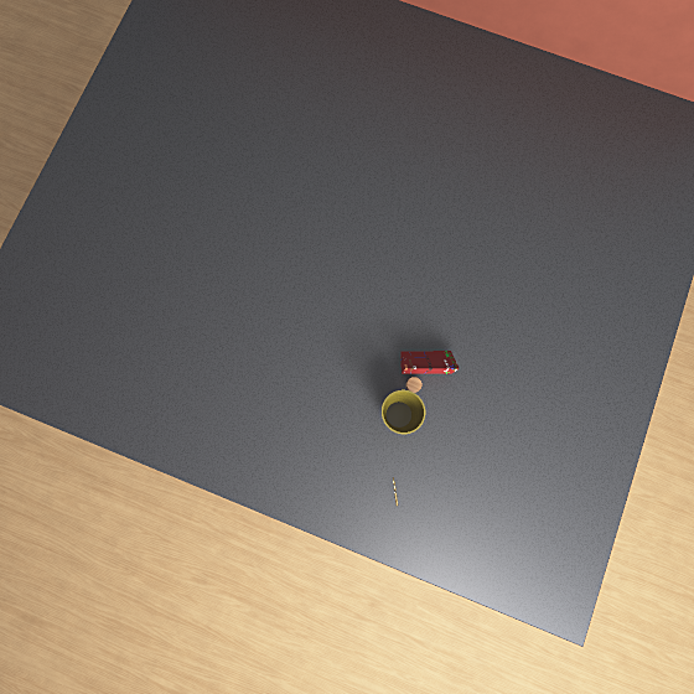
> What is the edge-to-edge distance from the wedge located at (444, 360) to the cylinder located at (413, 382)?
1.0 cm
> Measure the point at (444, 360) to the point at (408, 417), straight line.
13.5 cm
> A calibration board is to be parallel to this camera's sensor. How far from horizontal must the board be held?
10°
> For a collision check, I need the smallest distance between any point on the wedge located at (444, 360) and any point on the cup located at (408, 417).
4.5 cm
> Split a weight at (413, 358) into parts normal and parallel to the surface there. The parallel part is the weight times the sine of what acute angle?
58°
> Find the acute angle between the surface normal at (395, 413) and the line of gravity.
1°
